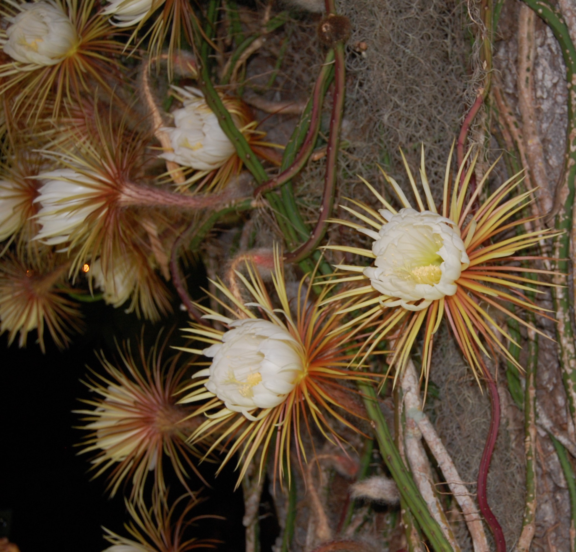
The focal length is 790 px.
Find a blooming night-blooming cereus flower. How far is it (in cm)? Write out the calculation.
Location: (442, 266)
Opposite edges: (344, 311), (534, 219)
Apparent span = √((534 − 344)² + (311 − 219)²) = 211 px
True span ≈ 26.1 cm
Depth = focal length × true span / apparent span = 790 × 26.1 / 211 = 97.7 cm
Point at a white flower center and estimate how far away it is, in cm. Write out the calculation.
Location: (416, 259)
Opposite edges: (390, 306), (439, 215)
Apparent span = √((439 − 390)² + (306 − 215)²) = 103 px
True span ≈ 12.4 cm
Depth = focal length × true span / apparent span = 790 × 12.4 / 103 = 95.1 cm
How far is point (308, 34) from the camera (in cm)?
133.6
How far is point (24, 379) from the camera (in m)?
1.397
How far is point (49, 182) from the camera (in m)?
1.229
